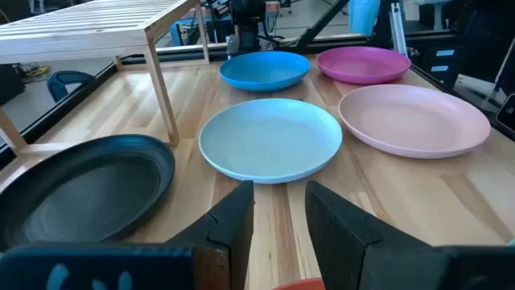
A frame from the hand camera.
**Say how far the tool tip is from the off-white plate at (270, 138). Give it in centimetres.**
roughly 28.3 cm

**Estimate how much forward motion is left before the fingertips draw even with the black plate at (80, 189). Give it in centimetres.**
roughly 18.9 cm

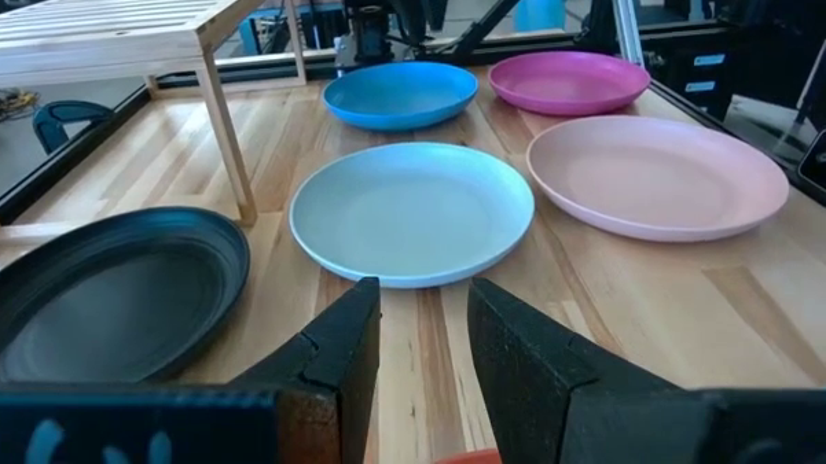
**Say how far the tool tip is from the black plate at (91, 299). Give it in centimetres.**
roughly 32.0 cm

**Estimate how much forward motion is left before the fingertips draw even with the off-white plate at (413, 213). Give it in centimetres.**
roughly 27.1 cm

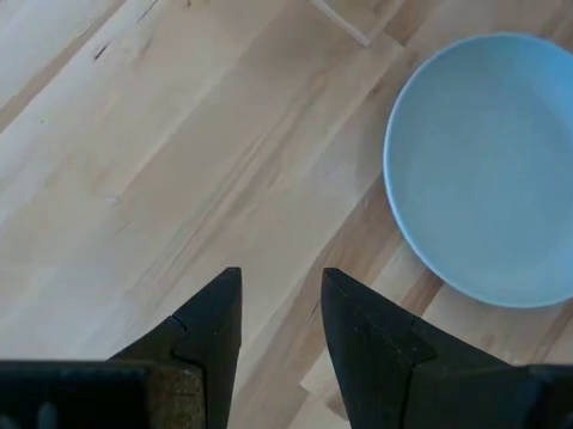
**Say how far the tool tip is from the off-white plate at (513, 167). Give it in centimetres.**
roughly 27.7 cm

